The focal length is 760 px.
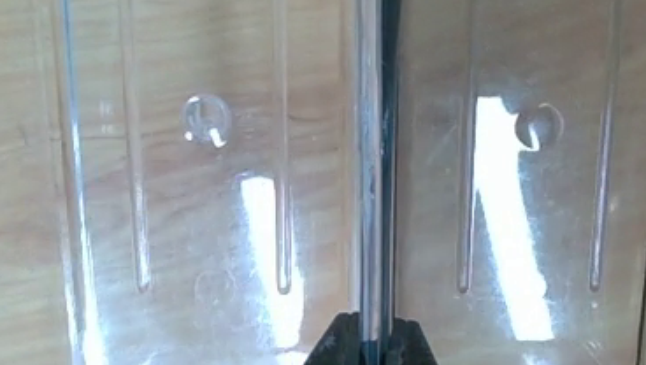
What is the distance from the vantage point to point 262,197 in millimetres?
273

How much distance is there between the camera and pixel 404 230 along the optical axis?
273 millimetres

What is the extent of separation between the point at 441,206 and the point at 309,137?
0.053 metres

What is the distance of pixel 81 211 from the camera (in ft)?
0.887

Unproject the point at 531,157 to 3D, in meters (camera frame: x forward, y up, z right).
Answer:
(0.268, 0.009, 0.076)

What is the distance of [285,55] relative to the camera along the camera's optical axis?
10.34 inches

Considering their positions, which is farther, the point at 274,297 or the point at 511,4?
the point at 274,297

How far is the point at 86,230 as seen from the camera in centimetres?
27.2

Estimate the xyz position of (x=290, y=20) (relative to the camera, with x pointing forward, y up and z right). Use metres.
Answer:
(0.260, 0.054, -0.010)

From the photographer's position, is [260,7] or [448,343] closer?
[260,7]

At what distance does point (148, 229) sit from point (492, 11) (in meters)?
0.142

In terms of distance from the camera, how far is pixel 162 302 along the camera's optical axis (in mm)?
278

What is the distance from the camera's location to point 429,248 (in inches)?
10.80

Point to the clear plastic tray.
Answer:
[200,116]

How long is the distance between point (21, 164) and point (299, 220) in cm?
9.4

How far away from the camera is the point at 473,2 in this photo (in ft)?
0.852

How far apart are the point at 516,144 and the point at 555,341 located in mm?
78
